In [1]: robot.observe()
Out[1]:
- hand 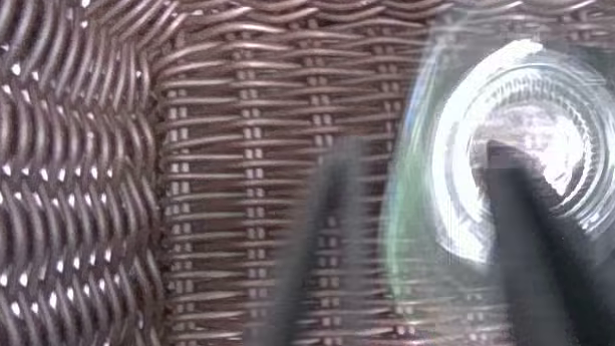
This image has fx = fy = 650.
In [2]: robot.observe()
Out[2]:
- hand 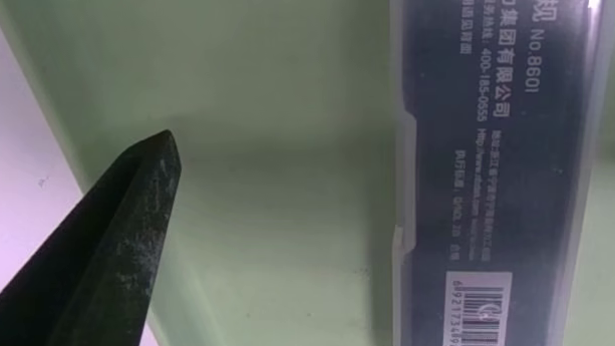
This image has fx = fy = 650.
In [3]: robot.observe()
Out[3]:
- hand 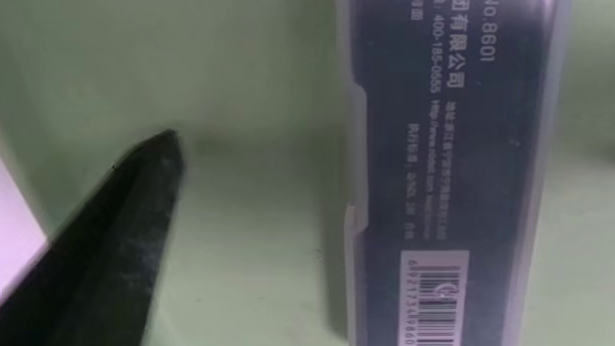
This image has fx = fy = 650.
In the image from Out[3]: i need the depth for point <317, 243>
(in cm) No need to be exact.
14cm
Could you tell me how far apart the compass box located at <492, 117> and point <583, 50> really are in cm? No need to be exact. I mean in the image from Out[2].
2cm
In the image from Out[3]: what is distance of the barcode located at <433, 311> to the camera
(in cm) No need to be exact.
13cm
